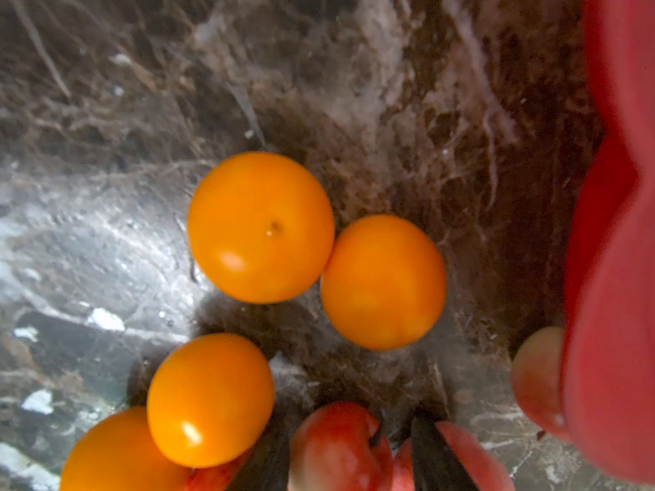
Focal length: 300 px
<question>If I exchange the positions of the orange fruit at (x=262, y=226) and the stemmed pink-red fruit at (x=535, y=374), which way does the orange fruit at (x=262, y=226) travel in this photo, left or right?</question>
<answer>right</answer>
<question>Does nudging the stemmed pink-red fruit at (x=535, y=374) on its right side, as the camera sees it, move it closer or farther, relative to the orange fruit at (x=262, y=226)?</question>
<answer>closer</answer>
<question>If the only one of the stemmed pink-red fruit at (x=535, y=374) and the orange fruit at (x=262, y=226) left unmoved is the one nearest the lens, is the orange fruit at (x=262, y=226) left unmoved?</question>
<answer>yes</answer>
